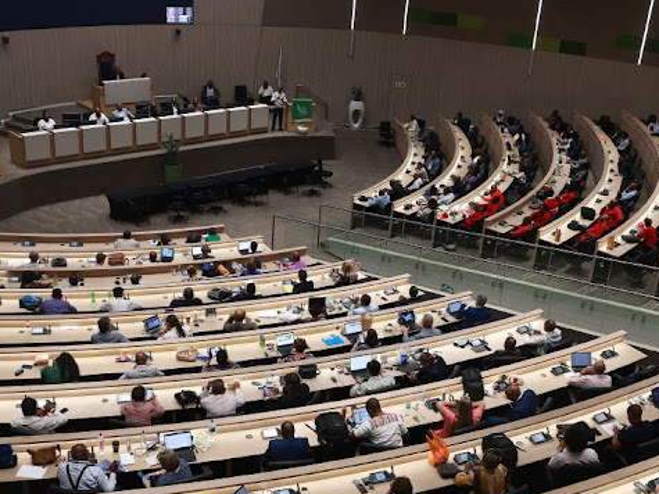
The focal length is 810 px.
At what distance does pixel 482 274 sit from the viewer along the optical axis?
1173cm

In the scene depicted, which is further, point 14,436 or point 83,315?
point 83,315

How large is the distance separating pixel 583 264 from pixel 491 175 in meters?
6.77

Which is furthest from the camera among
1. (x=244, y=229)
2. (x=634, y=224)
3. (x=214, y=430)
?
(x=244, y=229)

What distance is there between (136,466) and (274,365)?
2191 millimetres

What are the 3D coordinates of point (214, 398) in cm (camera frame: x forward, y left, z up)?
(803, 113, -150)

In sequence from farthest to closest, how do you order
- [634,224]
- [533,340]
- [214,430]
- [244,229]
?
[244,229] → [634,224] → [533,340] → [214,430]

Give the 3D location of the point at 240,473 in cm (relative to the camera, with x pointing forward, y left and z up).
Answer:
(768, 84, -216)

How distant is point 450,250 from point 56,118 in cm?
1211

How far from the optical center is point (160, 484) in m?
6.72

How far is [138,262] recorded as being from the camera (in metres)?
13.0

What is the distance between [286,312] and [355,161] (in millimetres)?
13011

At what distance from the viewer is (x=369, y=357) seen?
9.02m

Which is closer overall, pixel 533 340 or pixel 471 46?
pixel 533 340

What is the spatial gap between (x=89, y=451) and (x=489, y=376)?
13.7 ft

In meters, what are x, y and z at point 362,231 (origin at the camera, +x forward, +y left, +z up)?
(14.52, -0.61, 0.28)

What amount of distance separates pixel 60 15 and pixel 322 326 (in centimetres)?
1450

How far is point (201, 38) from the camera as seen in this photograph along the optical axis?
2377cm

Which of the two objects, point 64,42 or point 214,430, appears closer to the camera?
point 214,430

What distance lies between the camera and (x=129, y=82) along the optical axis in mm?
21715

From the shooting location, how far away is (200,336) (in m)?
9.71

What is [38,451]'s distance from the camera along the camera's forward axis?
6743 mm

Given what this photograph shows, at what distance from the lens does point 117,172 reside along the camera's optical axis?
19.4 meters
